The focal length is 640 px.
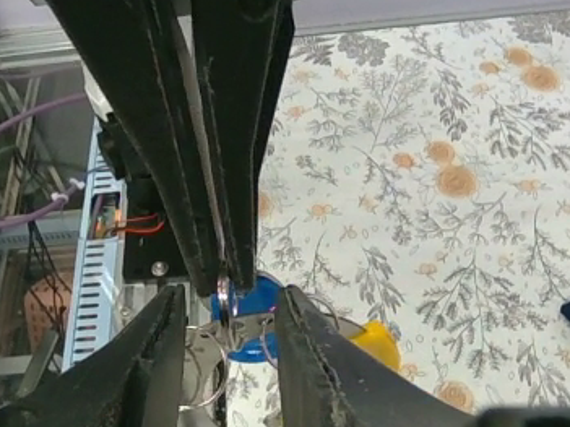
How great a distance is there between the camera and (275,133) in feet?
2.237

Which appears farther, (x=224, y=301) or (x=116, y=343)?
(x=224, y=301)

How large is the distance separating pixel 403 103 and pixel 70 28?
61.6cm

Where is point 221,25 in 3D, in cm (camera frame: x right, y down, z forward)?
(-1.2, -3.5, 11.9)

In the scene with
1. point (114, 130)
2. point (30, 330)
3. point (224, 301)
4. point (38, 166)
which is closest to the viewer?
point (224, 301)

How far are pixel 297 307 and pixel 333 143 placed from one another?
0.556m

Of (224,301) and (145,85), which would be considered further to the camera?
(224,301)

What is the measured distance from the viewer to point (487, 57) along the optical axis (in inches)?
29.17

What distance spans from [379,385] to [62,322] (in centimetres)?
52.3

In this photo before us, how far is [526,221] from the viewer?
0.604 meters

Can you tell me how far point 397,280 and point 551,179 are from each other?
19.2 cm

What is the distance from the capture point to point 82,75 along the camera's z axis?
77.1cm

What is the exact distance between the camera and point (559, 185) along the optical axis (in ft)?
2.059

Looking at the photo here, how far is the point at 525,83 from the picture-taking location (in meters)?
0.713

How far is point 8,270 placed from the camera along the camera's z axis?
0.592 m

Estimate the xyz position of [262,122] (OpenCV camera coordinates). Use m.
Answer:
(-0.006, -0.022, 0.156)

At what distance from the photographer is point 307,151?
0.666m

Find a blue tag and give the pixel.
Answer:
(254, 294)
